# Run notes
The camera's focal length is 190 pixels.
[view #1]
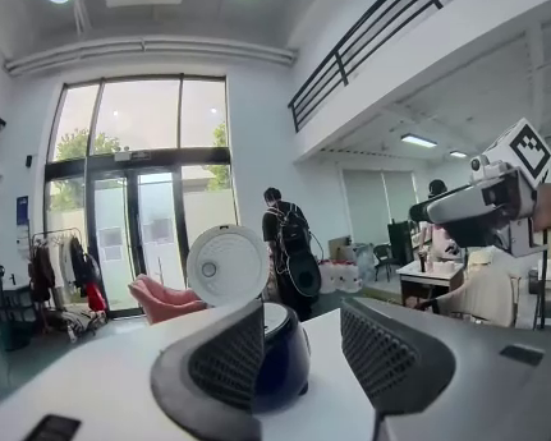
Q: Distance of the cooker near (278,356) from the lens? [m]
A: 0.39 m
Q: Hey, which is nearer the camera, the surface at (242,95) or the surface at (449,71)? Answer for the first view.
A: The surface at (449,71)
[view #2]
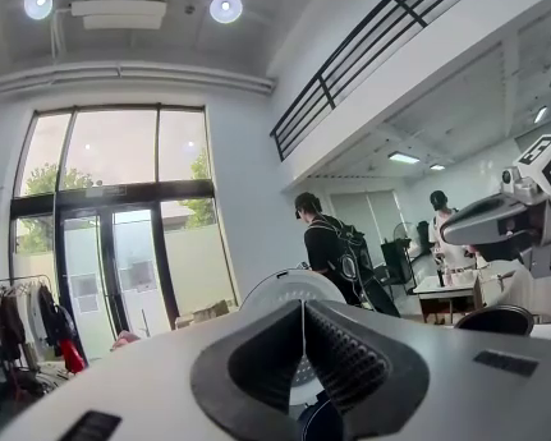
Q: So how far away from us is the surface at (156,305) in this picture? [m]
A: 2.54 m
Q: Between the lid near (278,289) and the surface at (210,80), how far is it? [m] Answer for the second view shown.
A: 4.21 m
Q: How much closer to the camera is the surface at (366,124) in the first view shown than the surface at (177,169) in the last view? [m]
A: 0.47 m
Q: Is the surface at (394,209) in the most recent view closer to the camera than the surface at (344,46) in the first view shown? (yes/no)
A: No
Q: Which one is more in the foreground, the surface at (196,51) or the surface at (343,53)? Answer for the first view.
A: The surface at (343,53)
